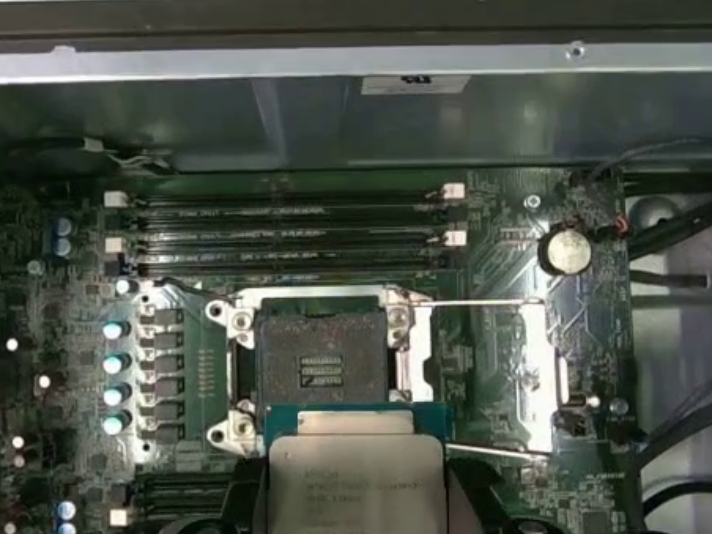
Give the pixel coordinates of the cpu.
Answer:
(358, 514)

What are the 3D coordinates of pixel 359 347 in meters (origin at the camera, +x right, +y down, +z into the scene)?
(0.001, 0.036, 0.280)

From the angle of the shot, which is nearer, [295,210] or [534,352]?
[534,352]

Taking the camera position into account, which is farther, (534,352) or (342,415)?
(534,352)

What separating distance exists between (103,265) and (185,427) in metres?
0.081

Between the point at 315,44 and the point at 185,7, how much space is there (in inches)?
1.19

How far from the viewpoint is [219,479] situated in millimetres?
275

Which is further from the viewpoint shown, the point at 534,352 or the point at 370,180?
the point at 370,180

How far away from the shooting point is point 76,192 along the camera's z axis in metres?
0.279

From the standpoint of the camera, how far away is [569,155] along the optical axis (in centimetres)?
28.1

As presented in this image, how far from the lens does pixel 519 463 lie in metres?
0.288

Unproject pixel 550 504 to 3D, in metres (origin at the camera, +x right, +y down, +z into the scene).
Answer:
(0.087, 0.107, 0.288)

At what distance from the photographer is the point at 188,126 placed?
0.219m

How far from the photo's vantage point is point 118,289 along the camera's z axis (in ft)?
0.892

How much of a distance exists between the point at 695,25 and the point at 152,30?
12.3cm

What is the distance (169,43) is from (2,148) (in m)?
0.126

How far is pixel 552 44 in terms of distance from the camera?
0.142 meters

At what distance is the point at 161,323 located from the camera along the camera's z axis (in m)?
0.273
